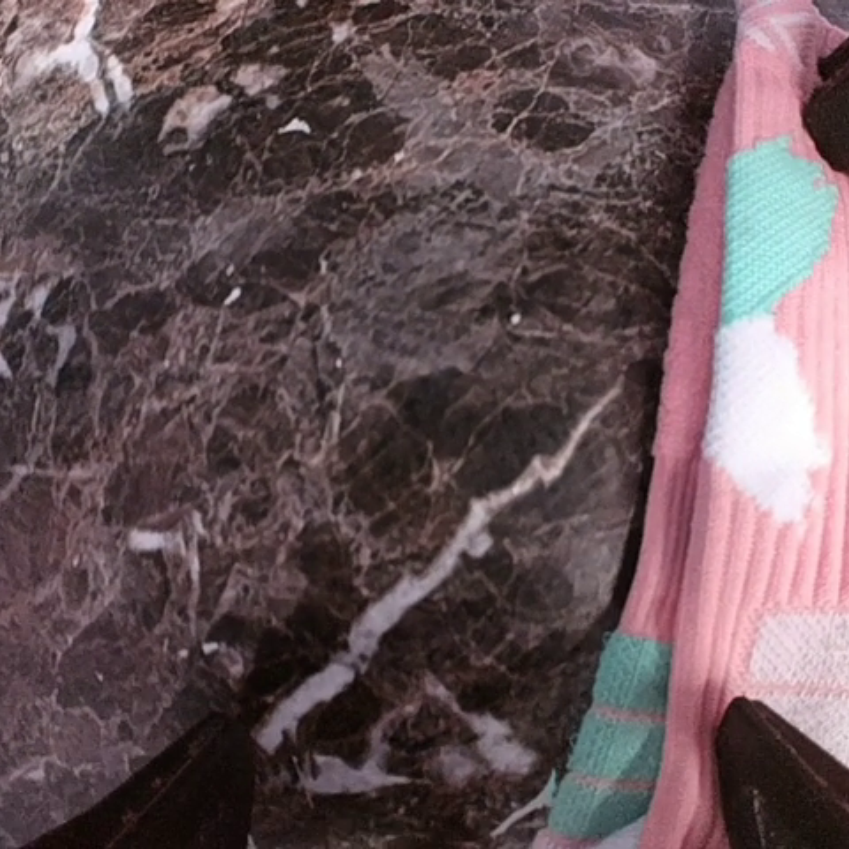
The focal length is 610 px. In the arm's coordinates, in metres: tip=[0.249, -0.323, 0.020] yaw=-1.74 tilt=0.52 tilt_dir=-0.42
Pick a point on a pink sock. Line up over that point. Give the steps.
Pink sock: at (848, 490)
Where the gripper would land: (480, 729)
Gap right in the image ≈ 0.064 m
Gap up in the image ≈ 0.041 m
Image right, in the arm's axes = (cos(yaw), sin(yaw)) = (cos(-1.74), sin(-1.74)) = (-0.168, -0.986)
Image up, in the arm's axes = (-sin(yaw), cos(yaw)) = (0.986, -0.168)
Move = gap right · image right + gap up · image up = 0.064 · (-0.168, -0.986) + 0.041 · (0.986, -0.168) = (0.030, -0.070) m
Goal = tip + move = (0.249, -0.323) + (0.030, -0.070) = (0.279, -0.393) m
Distance to move = √(0.030² + (-0.070)²) = 0.076 m
Already lined up (within 0.02 m)? 0.076 ≥ 0.02, so no
